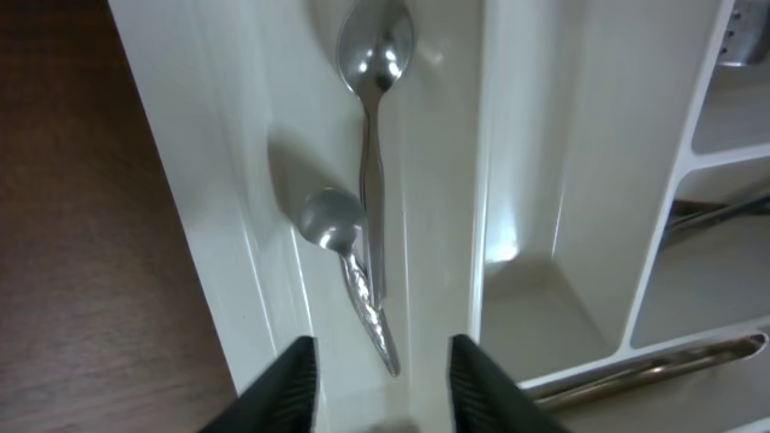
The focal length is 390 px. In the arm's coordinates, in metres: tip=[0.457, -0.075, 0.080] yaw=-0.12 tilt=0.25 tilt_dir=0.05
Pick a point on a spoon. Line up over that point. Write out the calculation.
Spoon: at (375, 42)
Where the gripper would land: (342, 234)
Error right in the image ≈ 0.013 m
Error up in the image ≈ 0.070 m
Image right, in the arm's axes = (cos(yaw), sin(yaw)) = (cos(-0.12), sin(-0.12)) = (0.993, -0.120)
Image up, in the arm's axes = (-sin(yaw), cos(yaw)) = (0.120, 0.993)
Move = error right × image right + error up × image up = 0.013 × (0.993, -0.120) + 0.070 × (0.120, 0.993) = (0.021, 0.068) m
New position = tip + move = (0.457, -0.075) + (0.021, 0.068) = (0.478, -0.007) m
Distance to move = √(0.021² + 0.068²) = 0.071 m
Lined up before the move (within 0.02 m)? 0.071 ≥ 0.02, so no
